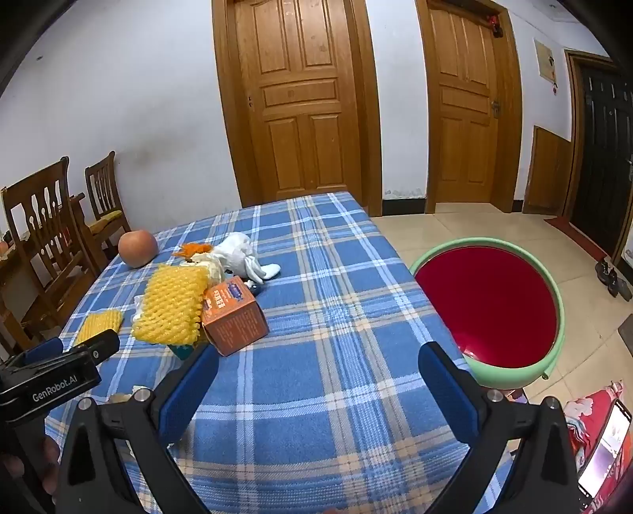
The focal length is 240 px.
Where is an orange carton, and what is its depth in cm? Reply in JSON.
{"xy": [235, 316], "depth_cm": 18.5}
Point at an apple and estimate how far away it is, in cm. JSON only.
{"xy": [137, 248], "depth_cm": 33.1}
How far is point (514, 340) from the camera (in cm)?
31.5
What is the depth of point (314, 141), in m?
1.576
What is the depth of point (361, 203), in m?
1.855
